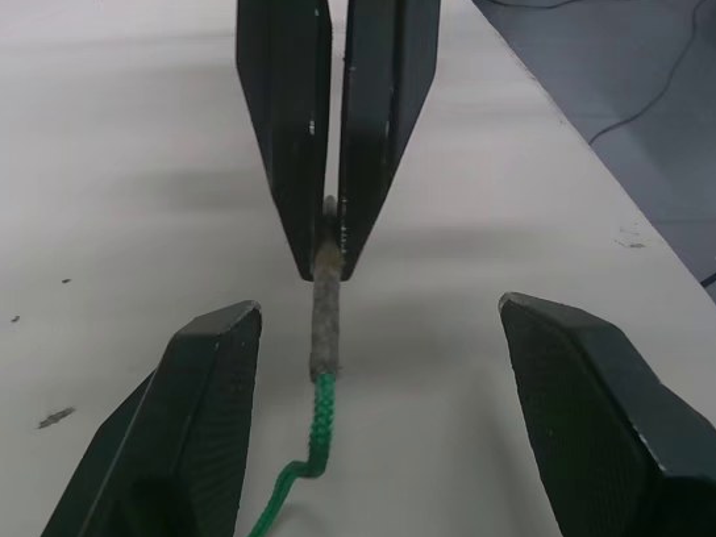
i need the depth for the spot at <465, 249>
I need it in inches. Just the number.
5.9

Work out how far the spot at <199, 413> is from the camera's viewpoint. I need it in inches. Just the number.
2.4

Not the pixel distance, the real one: how far is the spot at <199, 413> from the spot at <217, 334>? I need it in inches. Just the number.
0.5

